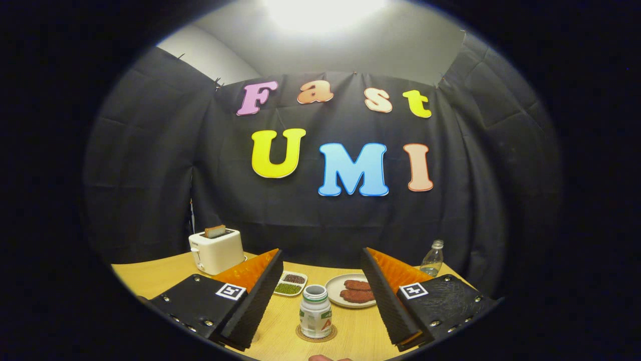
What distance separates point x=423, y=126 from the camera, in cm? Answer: 70
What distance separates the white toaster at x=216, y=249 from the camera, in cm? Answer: 43
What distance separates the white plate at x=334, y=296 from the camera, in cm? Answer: 34
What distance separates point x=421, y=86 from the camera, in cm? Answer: 70
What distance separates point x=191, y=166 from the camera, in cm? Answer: 78
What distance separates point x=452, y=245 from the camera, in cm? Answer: 62
